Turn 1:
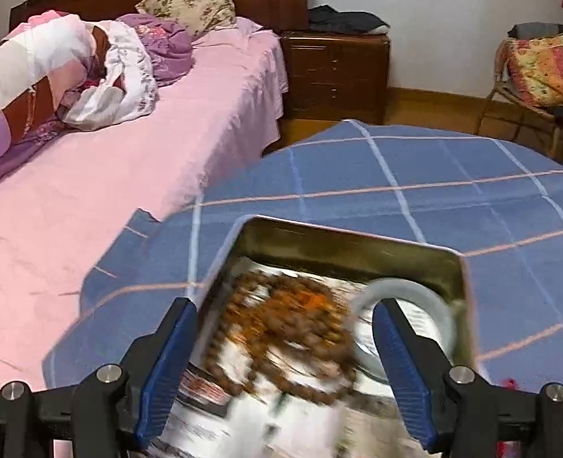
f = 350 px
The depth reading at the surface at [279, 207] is 11.9 inches.
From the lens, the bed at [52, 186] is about 23.7 inches away.
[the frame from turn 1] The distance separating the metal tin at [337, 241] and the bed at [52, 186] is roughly 25.0 inches.
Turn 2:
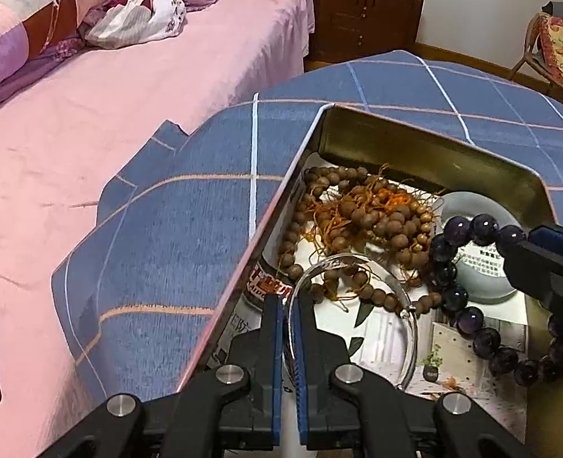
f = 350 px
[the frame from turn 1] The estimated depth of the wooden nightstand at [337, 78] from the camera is 63.0 inches.
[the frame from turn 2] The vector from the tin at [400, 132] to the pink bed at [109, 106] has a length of 20.7 inches.
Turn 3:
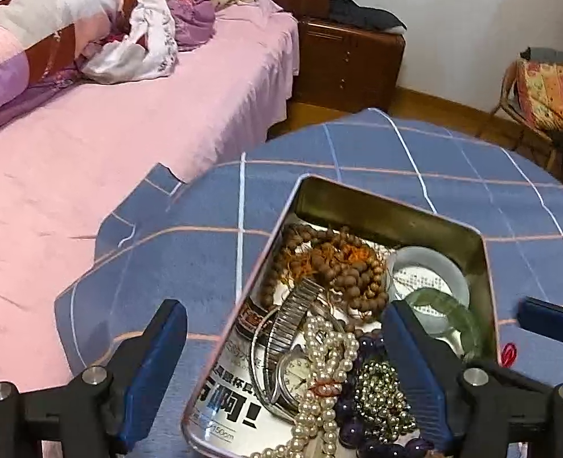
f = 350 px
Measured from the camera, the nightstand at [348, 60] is 61.9 inches away.
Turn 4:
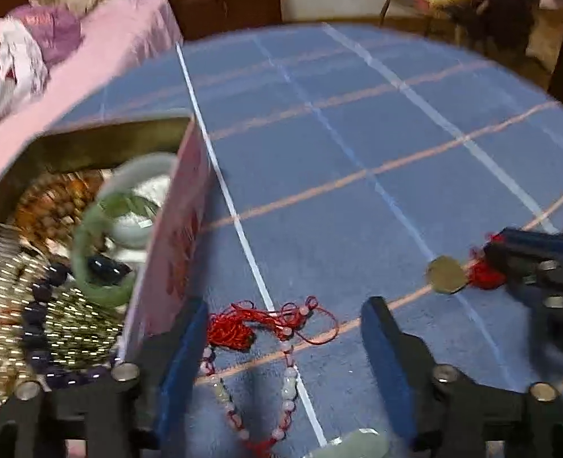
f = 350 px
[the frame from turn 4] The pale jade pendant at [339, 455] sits 4.7 inches from the camera.
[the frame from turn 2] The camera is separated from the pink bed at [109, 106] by 21.0 inches.
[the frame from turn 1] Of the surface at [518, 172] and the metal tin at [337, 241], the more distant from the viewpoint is the surface at [518, 172].
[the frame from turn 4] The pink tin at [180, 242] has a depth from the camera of 6.9 inches.
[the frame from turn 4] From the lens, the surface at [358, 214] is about 8.1 inches away.
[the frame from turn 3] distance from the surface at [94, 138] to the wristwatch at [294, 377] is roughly 24.0 inches
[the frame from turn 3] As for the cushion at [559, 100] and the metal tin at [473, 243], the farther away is the cushion.
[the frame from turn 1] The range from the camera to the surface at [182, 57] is 42.1 inches.
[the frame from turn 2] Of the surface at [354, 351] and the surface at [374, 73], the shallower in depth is the surface at [354, 351].
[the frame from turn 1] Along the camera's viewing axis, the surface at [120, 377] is 2.9 inches out.
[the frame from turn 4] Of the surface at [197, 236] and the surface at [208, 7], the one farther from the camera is the surface at [208, 7].
